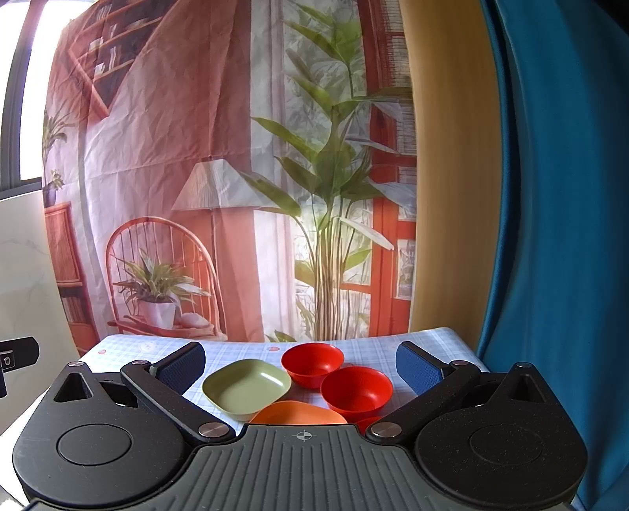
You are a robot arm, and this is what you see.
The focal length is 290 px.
Q1. Can you estimate how far the spot at (249, 145) is from the spot at (481, 337) in centimeters? Round it. Answer in JSON.
A1. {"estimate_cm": 81}

Q2. The green plate vs the spot at (229, 225), which is nearer the lens? Answer in JSON.
A2. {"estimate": "green plate"}

